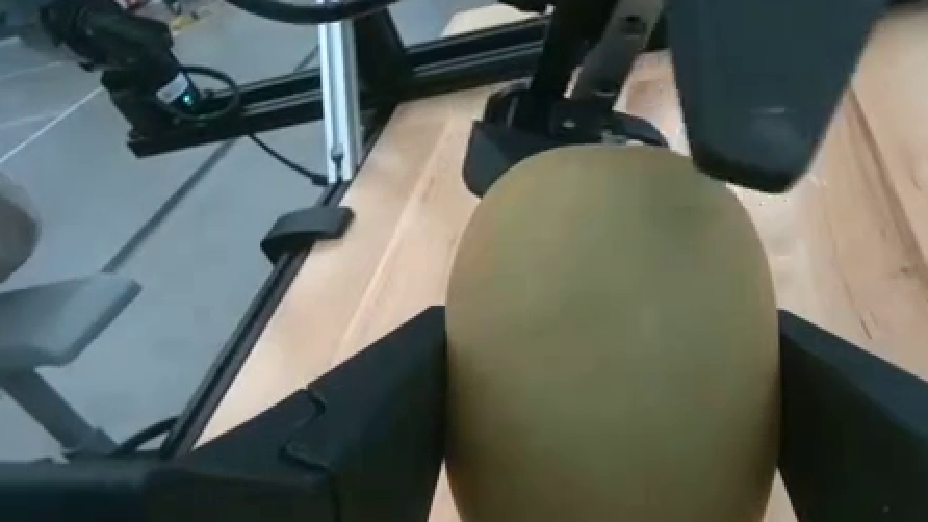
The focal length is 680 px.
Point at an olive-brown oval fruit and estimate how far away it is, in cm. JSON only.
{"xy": [612, 308], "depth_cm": 7.8}
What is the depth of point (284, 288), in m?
0.399
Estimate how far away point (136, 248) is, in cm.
202.6
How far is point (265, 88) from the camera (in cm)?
61.7
